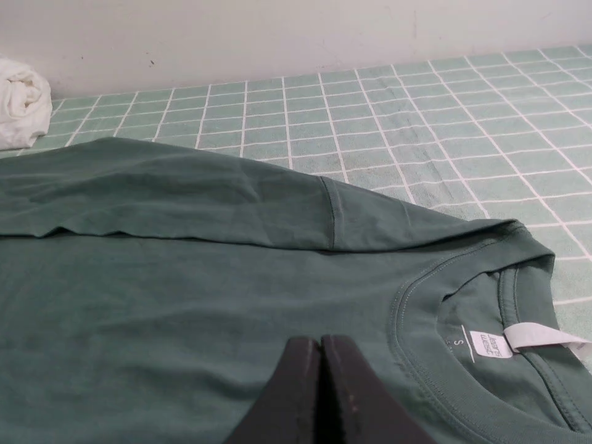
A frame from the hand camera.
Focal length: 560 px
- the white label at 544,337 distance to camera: 31.4 centimetres.
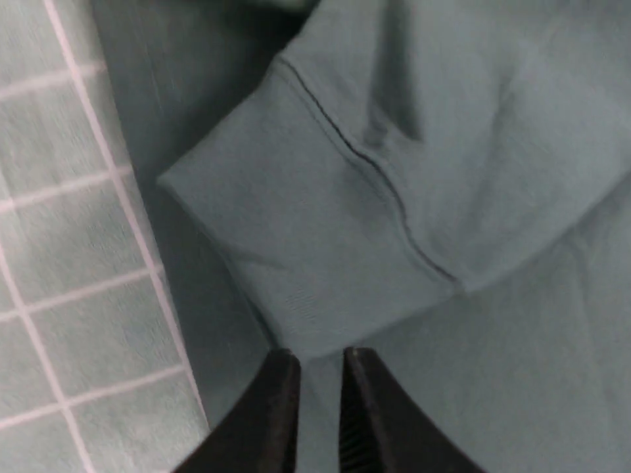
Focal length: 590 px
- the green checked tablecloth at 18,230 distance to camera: 21.2 centimetres.
